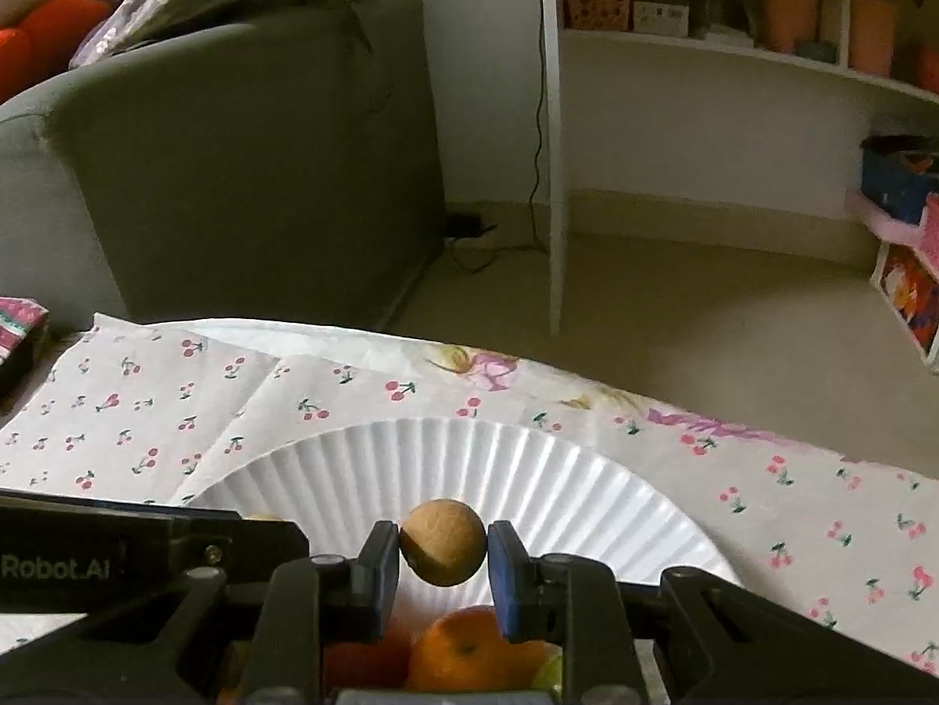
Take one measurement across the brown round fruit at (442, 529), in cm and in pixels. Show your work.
Real span ≈ 2.2 cm
Edge pixels: (442, 498), (442, 586)
Span in the image = 586 - 498 = 88 px
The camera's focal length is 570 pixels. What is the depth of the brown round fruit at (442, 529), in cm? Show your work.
Distance = focal length · real span / span in the image = 570 · 2.2 / 88 = 14.2 cm
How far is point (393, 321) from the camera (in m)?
0.906
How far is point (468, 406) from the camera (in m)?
0.282
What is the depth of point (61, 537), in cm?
8.1
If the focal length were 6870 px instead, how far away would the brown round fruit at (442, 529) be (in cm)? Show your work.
Distance = focal length · real span / span in the image = 6870 · 2.2 / 88 = 171.8 cm
